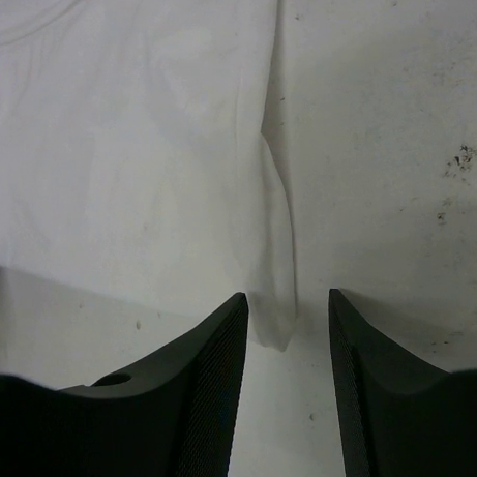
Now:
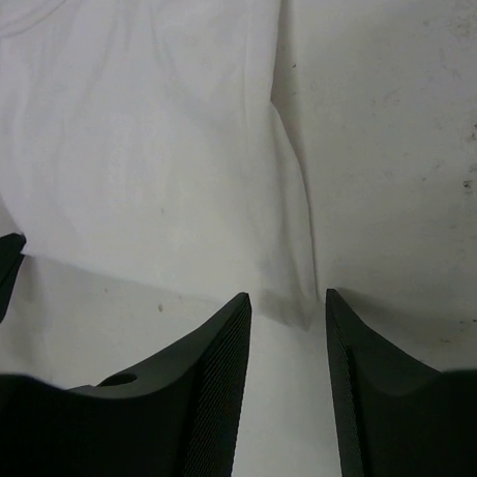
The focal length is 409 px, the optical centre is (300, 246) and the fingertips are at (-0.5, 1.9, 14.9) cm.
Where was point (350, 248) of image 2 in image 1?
[330, 272]
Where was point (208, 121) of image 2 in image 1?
[199, 145]
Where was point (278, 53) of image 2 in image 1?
[269, 88]
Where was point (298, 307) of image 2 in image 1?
[276, 329]
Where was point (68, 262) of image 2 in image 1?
[41, 275]
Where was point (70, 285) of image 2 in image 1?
[41, 298]
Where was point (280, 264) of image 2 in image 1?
[262, 285]
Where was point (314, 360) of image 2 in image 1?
[290, 380]
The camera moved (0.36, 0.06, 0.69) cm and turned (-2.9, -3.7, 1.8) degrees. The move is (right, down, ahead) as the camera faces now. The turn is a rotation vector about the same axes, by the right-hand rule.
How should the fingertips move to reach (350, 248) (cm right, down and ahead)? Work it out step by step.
In image 1: (330, 272)
Lens distortion: small
Corrected for the turn = (330, 272) rotated by (2.9, 3.7, -1.8) degrees = (357, 250)
Disparity in x = 357 - 350 = 7 px, too small to triangulate
Depth by eye ~ 14.4 cm
Right of the camera = (x - centre x) * depth / focal length = (350 - 300) * 14.4 / 409 = 1.8 cm
Down from the camera = (y - centre y) * depth / focal length = (248 - 246) * 14.4 / 409 = 0.1 cm
Offset = (right, down, depth) - fingertips = (1.8, 0.1, 14.4) - (-0.5, 1.9, 14.9) = (2.3, -1.8, -0.5) cm
If I closed now, would that point be between the fingertips? maybe
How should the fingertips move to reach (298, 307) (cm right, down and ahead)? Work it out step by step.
In image 1: (276, 329)
Lens distortion: small
Corrected for the turn = (276, 329) rotated by (2.9, 3.7, -1.8) degrees = (305, 308)
Disparity in x = 305 - 298 = 7 px, too small to triangulate
Depth by eye ~ 16.6 cm
Right of the camera = (x - centre x) * depth / focal length = (298 - 300) * 16.6 / 409 = -0.1 cm
Down from the camera = (y - centre y) * depth / focal length = (307 - 246) * 16.6 / 409 = 2.5 cm
Offset = (right, down, depth) - fingertips = (-0.1, 2.5, 16.6) - (-0.5, 1.9, 14.9) = (0.4, 0.6, 1.7) cm
If I closed now, would that point be between the fingertips? maybe
